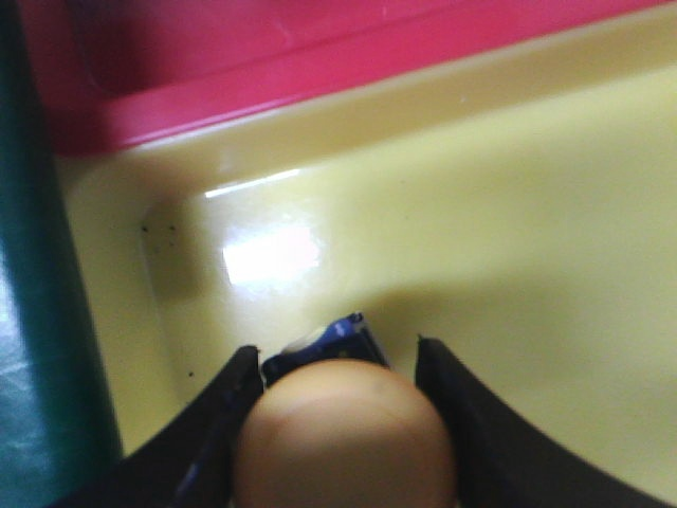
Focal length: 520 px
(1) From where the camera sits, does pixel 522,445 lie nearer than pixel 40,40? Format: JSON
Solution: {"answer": true}
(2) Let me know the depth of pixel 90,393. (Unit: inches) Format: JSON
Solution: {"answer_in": 4.7}
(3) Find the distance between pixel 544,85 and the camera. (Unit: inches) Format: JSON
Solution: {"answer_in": 6.4}
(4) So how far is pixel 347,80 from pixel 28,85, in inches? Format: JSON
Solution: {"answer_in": 3.1}
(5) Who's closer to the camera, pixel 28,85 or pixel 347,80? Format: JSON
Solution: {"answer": "pixel 28,85"}
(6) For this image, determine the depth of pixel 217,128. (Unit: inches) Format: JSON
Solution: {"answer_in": 5.8}
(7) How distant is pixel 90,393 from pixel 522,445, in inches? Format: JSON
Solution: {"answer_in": 3.7}
